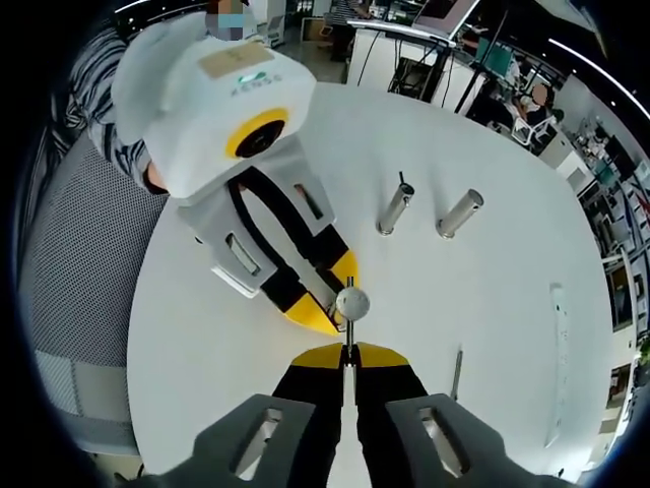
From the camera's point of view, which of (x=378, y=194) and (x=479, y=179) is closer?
(x=378, y=194)

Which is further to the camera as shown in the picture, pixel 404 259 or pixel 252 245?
pixel 404 259

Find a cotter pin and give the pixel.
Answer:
(347, 329)

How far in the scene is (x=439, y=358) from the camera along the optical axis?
0.166 metres

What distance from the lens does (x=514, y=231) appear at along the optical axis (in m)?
0.252

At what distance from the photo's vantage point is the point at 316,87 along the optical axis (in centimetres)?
36.0

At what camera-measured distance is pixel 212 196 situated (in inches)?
3.82

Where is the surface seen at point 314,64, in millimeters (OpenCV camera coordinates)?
(-351, -2634, 2227)

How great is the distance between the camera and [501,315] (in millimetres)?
190

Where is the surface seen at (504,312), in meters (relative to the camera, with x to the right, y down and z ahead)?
(0.197, 0.076, 0.192)

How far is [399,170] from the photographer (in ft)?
0.865

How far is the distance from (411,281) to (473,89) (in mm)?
2083

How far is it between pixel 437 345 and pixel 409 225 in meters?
0.128

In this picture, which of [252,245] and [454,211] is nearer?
[252,245]

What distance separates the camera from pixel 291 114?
68 mm

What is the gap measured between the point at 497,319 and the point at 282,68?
27.9 cm

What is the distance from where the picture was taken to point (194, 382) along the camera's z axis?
13.0 cm

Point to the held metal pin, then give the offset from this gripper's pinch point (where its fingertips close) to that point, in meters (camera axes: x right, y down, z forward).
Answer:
[352,301], offset (0.004, -0.033, -0.008)

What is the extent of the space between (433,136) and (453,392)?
38.4cm
